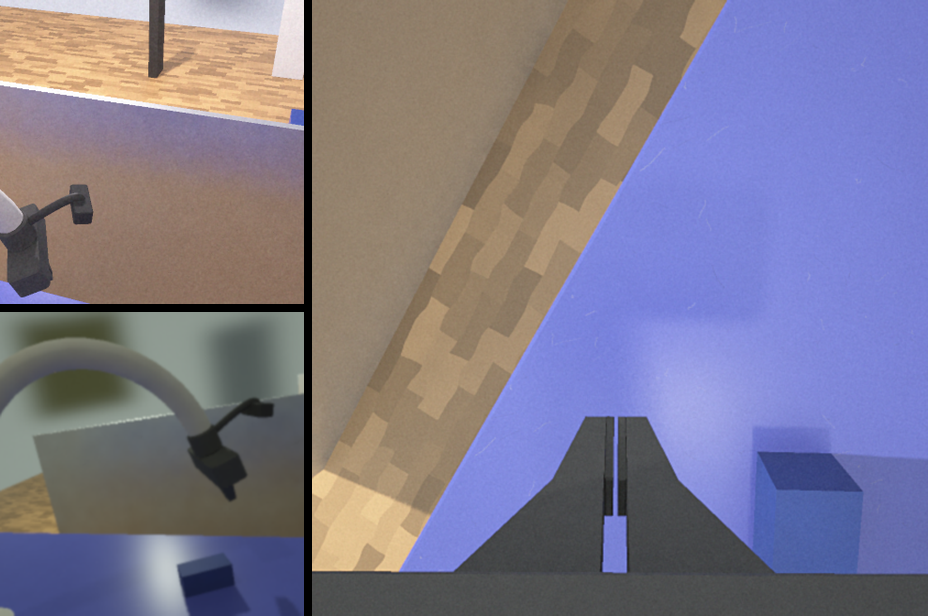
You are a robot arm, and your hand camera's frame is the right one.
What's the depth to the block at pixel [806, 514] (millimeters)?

~218 mm

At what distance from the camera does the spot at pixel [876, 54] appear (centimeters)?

~22.2 cm

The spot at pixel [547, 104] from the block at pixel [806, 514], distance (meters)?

~0.984 m

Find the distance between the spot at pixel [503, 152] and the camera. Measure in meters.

~1.045 m

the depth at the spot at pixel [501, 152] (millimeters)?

~1045 mm

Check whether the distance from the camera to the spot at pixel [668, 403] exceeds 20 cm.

yes

